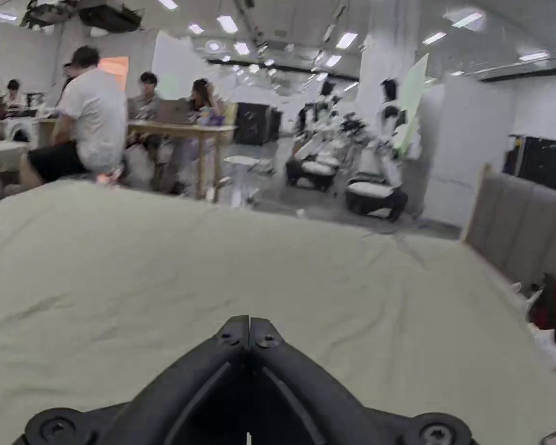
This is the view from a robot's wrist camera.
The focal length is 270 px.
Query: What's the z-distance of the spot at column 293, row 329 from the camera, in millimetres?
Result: around 499 mm
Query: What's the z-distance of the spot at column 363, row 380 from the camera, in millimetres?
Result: around 398 mm
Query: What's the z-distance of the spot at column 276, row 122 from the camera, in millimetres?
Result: around 7622 mm
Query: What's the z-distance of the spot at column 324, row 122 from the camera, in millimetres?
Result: around 3483 mm
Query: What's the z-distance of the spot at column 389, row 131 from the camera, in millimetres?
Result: around 2652 mm
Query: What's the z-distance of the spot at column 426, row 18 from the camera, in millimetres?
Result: around 4895 mm
